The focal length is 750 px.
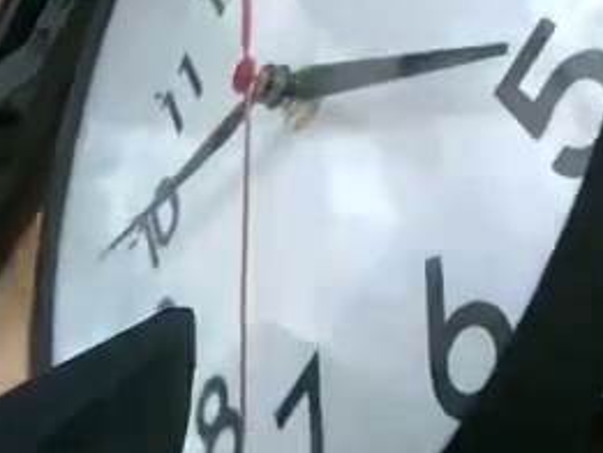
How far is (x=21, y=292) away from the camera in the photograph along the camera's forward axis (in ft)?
1.109

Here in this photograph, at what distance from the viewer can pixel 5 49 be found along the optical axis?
0.326 meters

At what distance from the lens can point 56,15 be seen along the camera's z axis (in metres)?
0.285

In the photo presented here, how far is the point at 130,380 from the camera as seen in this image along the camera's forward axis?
87 mm

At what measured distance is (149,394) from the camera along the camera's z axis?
3.62 inches

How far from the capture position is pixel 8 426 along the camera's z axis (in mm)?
74

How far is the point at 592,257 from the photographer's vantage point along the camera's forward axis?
2.36 inches

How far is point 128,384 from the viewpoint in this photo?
0.283 feet

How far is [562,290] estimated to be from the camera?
0.062m
